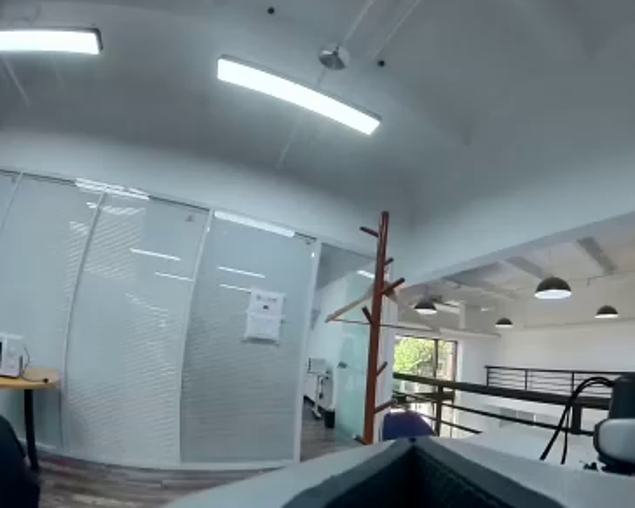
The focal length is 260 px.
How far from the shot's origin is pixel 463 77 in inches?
84.66

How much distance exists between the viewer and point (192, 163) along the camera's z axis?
9.033 ft

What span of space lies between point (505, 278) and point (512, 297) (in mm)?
929

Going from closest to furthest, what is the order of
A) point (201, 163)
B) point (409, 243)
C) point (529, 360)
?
point (201, 163), point (409, 243), point (529, 360)

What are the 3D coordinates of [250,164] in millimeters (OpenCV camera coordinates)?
(-729, -943, 2944)

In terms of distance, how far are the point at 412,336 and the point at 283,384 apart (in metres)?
3.99

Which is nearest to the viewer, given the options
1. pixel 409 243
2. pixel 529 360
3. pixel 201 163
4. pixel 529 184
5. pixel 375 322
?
pixel 375 322

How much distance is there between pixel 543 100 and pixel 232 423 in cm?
418.6

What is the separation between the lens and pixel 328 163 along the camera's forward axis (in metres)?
3.26

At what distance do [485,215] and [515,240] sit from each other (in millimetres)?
483

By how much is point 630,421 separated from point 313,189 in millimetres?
3167

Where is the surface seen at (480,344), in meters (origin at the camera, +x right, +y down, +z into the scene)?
(4.374, 2.414, 5.921)

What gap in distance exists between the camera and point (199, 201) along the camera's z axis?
8.765 ft

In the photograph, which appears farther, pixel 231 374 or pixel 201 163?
pixel 201 163

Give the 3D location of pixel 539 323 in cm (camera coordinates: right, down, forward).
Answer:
(545.8, 157.2, 482.7)

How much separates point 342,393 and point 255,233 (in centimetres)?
234.9

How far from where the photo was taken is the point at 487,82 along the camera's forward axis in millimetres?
2087

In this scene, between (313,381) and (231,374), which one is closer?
(231,374)

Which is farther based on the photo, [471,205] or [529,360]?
[529,360]

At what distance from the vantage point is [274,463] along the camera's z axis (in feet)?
7.11

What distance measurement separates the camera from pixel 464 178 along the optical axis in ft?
8.53

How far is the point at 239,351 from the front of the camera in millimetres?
2414

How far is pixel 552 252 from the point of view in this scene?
4027mm
